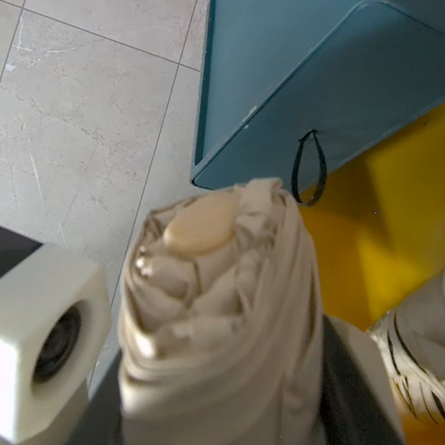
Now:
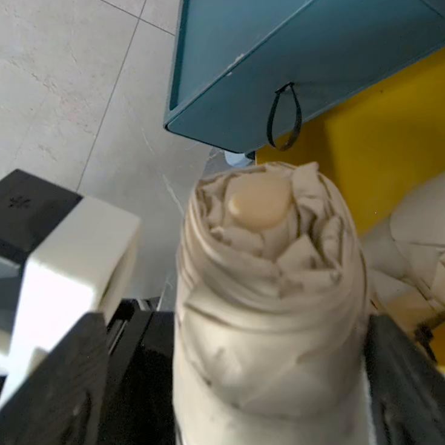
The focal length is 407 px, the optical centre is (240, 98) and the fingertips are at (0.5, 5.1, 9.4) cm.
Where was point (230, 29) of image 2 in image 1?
[249, 77]
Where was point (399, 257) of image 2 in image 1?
out of view
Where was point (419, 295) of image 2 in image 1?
out of view
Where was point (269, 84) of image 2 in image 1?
[292, 132]
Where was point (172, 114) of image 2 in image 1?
[197, 169]
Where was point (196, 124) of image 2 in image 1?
[221, 178]
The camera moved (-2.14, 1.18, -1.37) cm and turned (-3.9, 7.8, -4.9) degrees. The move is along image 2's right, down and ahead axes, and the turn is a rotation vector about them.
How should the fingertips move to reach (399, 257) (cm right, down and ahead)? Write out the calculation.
Match in image 1: out of view, so can't triangulate
Depth by eye ≈ 22.3 cm
Right of the camera ≈ 8.8 cm
Down from the camera ≈ 8.1 cm
Offset = (right, down, depth) − fingertips = (8.8, 8.1, 22.3) − (0.5, 5.1, 9.4) = (8.3, 3.0, 12.9) cm
Between the fingers? no
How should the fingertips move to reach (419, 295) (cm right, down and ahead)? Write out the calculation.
Match in image 1: out of view, so can't triangulate
Depth by eye ≈ 21.0 cm
Right of the camera ≈ 9.3 cm
Down from the camera ≈ 9.5 cm
Offset = (right, down, depth) − fingertips = (9.3, 9.5, 21.0) − (0.5, 5.1, 9.4) = (8.8, 4.4, 11.6) cm
Between the fingers? no
